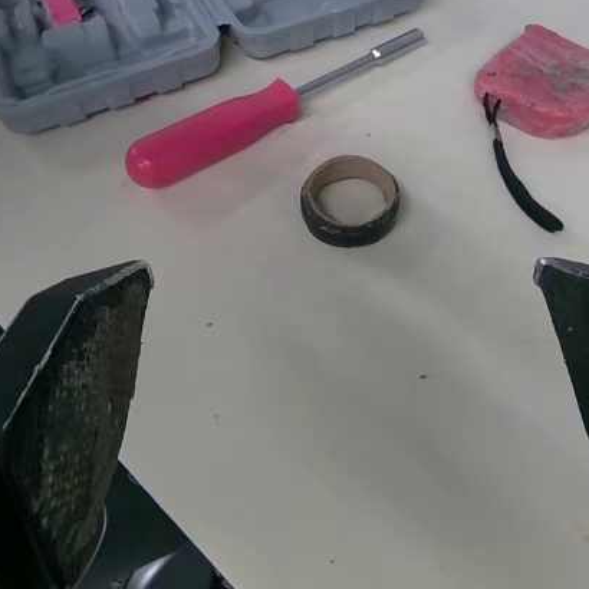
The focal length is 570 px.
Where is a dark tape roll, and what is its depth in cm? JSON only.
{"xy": [336, 233], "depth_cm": 24.3}
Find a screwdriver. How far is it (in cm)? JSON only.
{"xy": [167, 157], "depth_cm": 25.8}
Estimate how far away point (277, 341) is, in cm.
22.3
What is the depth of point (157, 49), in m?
0.324
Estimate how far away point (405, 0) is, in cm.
33.8
